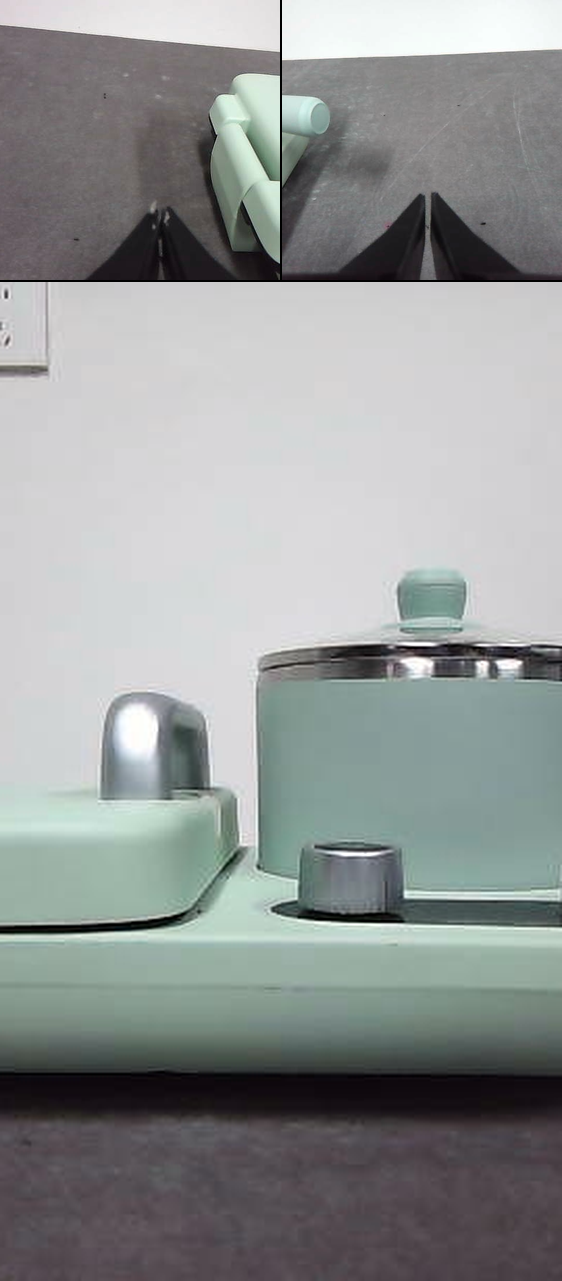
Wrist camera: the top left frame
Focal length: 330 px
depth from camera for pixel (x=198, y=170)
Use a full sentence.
From the lens, pixel (x=198, y=170) is about 335 millimeters away.
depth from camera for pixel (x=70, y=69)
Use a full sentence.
From the lens, pixel (x=70, y=69) is about 520 millimeters away.
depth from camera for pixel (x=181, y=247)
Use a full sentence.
From the lens, pixel (x=181, y=247) is about 89 millimeters away.
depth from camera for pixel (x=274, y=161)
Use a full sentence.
From the lens, pixel (x=274, y=161) is about 227 millimeters away.
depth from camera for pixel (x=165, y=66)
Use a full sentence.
From the lens, pixel (x=165, y=66) is about 572 millimeters away.
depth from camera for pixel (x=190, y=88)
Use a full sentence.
From the lens, pixel (x=190, y=88) is about 506 millimeters away.
